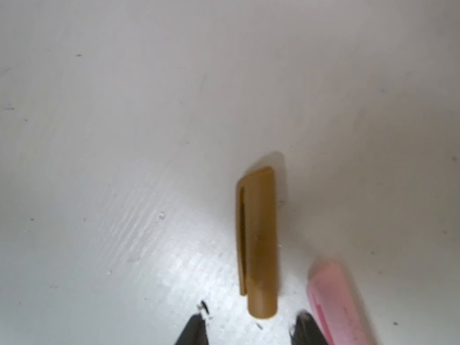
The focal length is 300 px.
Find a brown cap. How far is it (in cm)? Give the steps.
Pixel: (255, 187)
Endpoints: (254, 171), (260, 318)
Span in pixels = √((260 - 254)² + (318 - 171)²) = 147 px
Physical span ≈ 5.9 cm
Depth = focal length × physical span / span in pixels = 300 × 5.9 / 147 = 12.0 cm
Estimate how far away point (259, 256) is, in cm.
12.4
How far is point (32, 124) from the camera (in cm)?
13.9
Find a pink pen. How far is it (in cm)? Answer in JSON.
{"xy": [329, 292], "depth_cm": 12.3}
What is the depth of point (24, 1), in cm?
13.3
